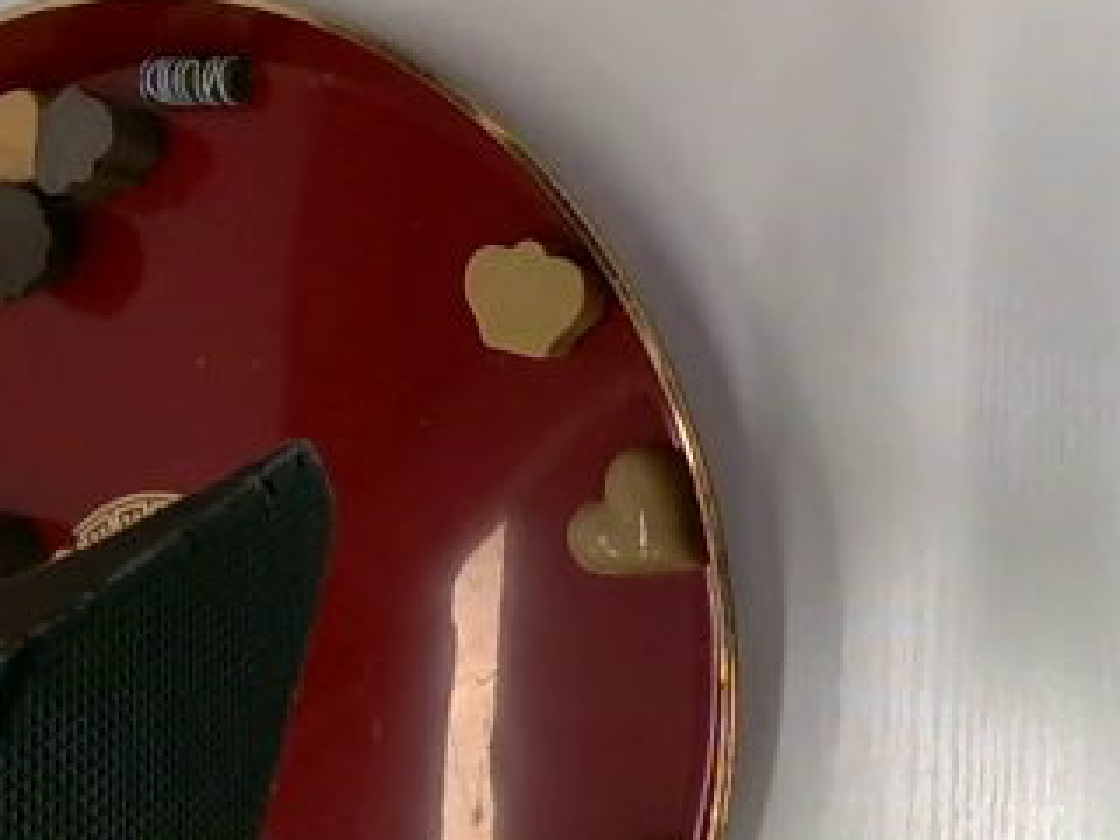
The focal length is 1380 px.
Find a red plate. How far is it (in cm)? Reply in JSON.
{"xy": [512, 729], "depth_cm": 29.7}
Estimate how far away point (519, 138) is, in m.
0.282
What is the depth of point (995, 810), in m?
0.272
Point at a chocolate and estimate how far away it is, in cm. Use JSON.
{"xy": [99, 148], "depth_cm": 31.8}
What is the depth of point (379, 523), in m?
0.310
